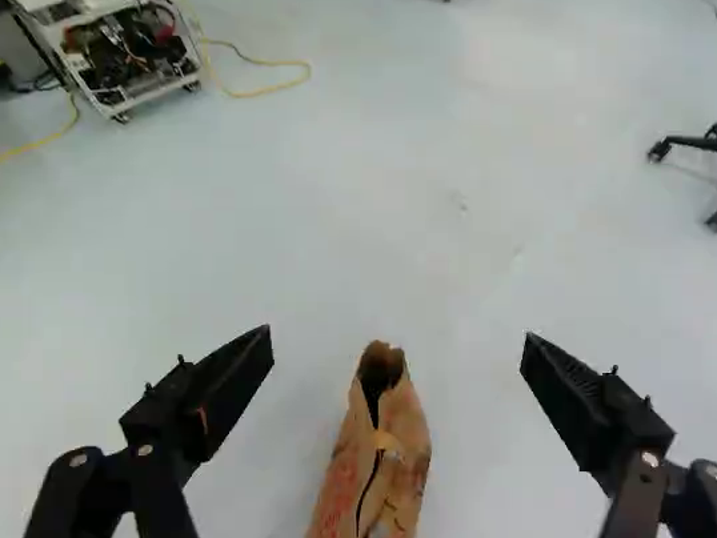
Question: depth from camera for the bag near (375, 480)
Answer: 0.385 meters.

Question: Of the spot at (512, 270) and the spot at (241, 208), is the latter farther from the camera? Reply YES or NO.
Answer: YES.

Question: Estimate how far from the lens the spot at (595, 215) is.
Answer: 1.021 meters.

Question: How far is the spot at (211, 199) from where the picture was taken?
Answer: 1.204 meters.

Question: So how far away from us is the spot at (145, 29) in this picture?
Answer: 1.370 meters.

